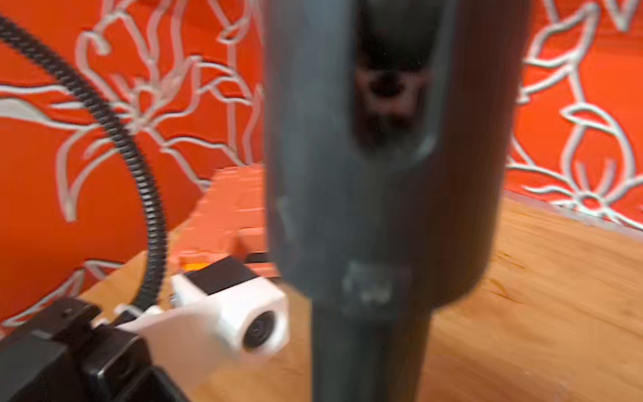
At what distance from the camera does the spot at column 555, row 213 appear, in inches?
20.0
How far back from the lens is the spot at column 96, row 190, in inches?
25.6
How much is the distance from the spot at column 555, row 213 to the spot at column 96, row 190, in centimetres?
61.3
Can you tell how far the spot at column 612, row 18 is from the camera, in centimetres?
40.8
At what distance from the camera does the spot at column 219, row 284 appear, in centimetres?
21.4
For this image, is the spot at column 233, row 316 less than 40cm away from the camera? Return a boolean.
true
